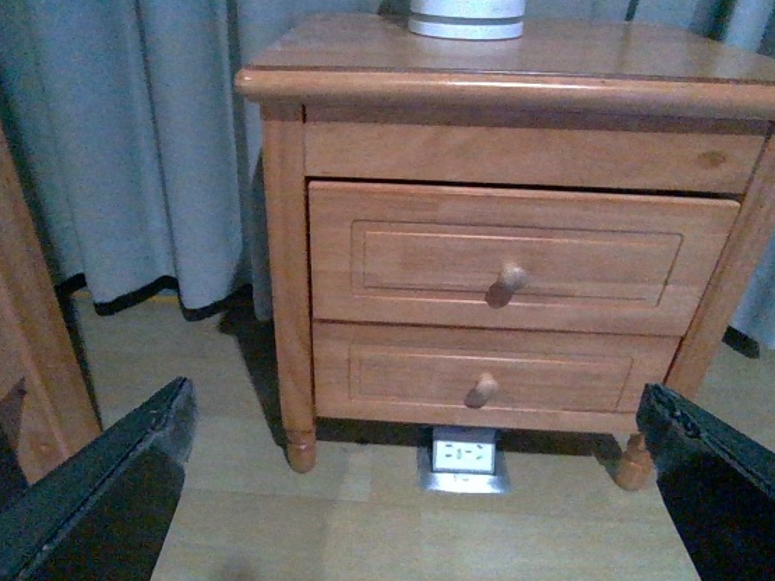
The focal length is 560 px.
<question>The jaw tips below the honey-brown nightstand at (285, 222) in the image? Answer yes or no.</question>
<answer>yes</answer>
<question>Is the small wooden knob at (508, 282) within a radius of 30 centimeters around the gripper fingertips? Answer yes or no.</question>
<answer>no</answer>
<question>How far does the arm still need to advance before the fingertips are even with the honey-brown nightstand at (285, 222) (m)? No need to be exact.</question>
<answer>0.35</answer>
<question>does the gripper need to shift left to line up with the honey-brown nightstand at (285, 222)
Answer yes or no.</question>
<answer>yes</answer>
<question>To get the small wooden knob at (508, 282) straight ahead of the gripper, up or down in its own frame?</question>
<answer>down</answer>
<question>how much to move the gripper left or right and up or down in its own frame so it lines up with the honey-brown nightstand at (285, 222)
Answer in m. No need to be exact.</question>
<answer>0.07 to the left, 0.12 down</answer>
